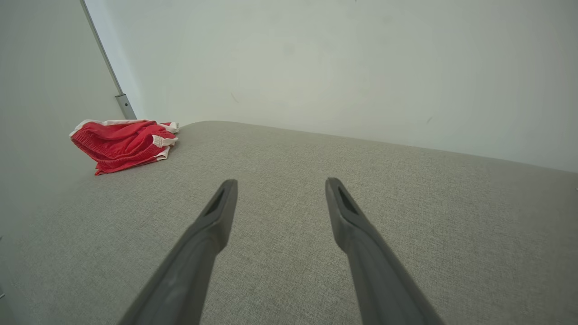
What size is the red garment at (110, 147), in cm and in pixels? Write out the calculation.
Actual size ≈ 15.8 cm
Edges: (78, 147), (170, 147)
Apparent size = 170 - 78 = 92 px
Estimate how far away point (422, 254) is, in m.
0.192
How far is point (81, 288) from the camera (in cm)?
21.7
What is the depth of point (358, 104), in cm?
53.5
